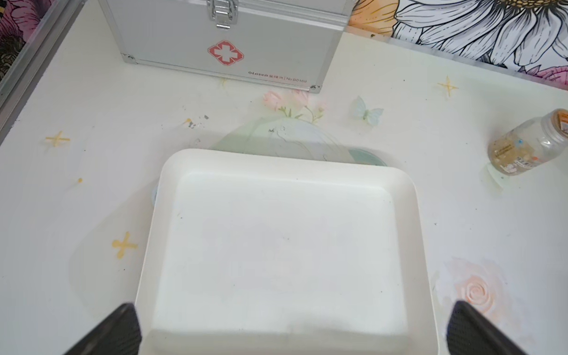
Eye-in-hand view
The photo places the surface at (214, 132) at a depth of 0.37 m.
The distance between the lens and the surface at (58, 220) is 0.32 m.
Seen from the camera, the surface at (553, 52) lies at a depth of 0.45 m.
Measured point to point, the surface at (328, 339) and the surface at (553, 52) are 0.52 m apart.
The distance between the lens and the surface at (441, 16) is 0.44 m.
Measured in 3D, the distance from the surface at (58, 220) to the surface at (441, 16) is 0.54 m.
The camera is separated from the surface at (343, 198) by 0.36 m.
